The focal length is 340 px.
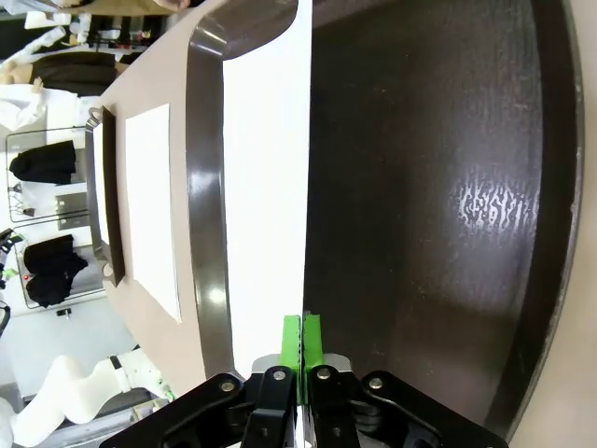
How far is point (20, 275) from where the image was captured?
366.1 cm

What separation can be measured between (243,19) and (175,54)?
156 millimetres

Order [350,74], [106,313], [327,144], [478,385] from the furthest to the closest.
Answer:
[106,313]
[327,144]
[350,74]
[478,385]

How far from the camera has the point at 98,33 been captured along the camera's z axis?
7.415ft

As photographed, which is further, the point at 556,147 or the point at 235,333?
the point at 235,333

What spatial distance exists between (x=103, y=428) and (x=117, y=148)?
4.532 metres

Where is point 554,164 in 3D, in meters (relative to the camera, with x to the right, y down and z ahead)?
(0.101, -0.028, 0.104)

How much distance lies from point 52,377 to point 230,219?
91.4 cm

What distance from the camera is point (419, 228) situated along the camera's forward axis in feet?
0.526

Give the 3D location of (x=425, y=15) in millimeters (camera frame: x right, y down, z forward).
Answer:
(62, -108, 133)

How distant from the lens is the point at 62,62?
1591mm

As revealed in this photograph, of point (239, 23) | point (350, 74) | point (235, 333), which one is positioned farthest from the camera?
point (235, 333)

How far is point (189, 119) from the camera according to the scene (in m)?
0.273

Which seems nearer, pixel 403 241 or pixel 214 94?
pixel 403 241

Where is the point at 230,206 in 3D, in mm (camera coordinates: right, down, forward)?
(-59, -24, 284)

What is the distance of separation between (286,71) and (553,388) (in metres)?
0.241

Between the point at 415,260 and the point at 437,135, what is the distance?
63 millimetres

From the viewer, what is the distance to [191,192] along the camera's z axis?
0.288m

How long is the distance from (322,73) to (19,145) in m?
4.764

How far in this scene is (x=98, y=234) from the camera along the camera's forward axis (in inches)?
32.23

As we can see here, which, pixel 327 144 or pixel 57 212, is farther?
pixel 57 212

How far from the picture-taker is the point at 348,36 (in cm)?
16.9

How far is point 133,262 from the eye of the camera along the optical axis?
22.75 inches
